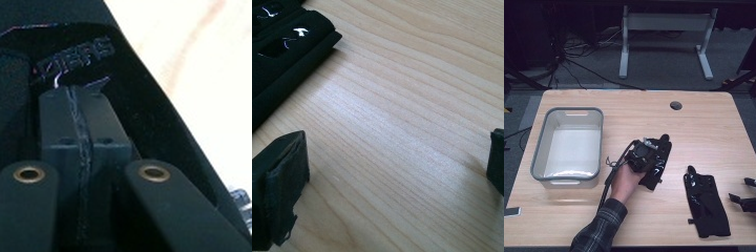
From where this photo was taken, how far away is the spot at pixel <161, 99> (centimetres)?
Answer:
12.3 centimeters
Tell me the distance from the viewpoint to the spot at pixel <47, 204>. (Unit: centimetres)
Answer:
6.6 centimeters
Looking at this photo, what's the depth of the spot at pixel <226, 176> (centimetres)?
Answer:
12.8 centimeters
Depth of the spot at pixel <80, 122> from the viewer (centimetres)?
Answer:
9.4 centimeters
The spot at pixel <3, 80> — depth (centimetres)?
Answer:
10.6 centimeters
